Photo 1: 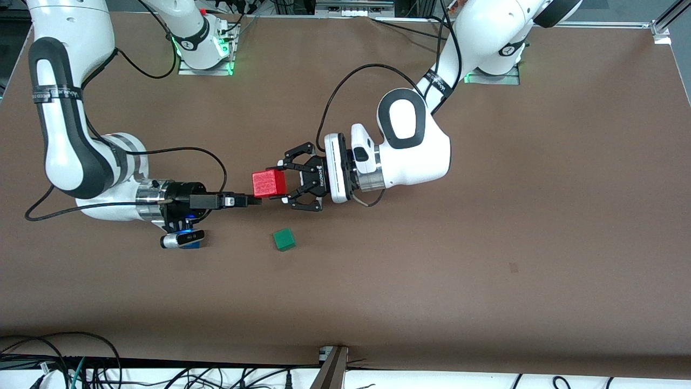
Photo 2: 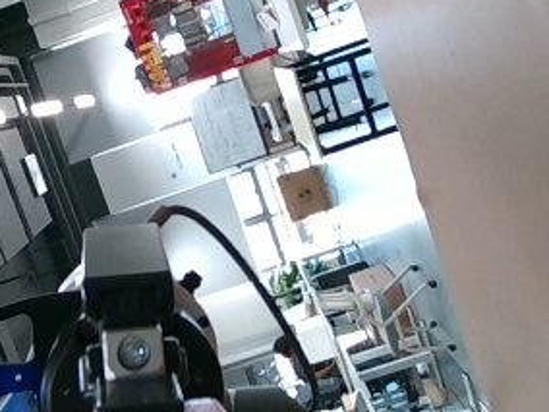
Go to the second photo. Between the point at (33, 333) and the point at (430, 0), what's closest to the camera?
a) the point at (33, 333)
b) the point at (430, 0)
a

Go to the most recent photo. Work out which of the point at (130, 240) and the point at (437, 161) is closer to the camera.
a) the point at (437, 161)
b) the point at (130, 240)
b

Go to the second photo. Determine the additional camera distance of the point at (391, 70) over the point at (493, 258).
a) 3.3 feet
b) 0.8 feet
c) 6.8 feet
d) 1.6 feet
b

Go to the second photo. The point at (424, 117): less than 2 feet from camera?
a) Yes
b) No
b

